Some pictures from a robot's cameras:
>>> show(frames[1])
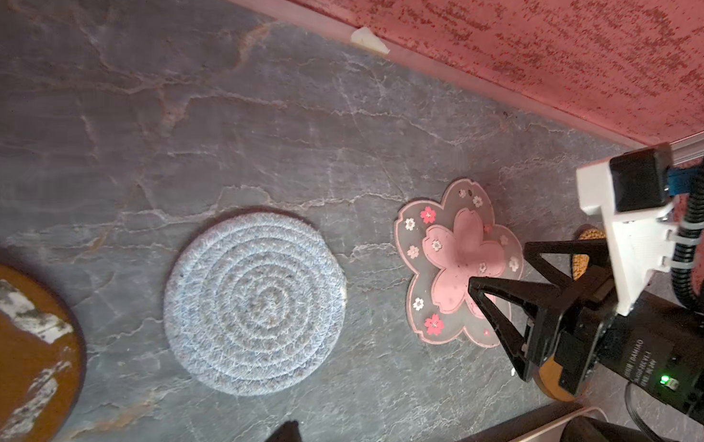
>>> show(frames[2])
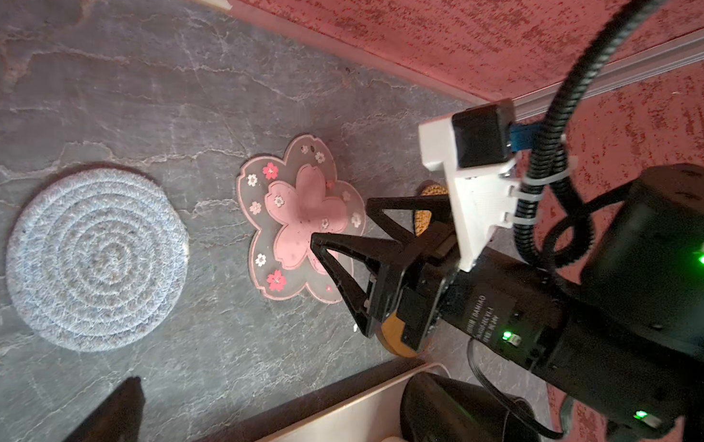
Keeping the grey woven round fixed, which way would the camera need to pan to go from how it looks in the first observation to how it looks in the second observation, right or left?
Right.

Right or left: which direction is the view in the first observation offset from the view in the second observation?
Left.

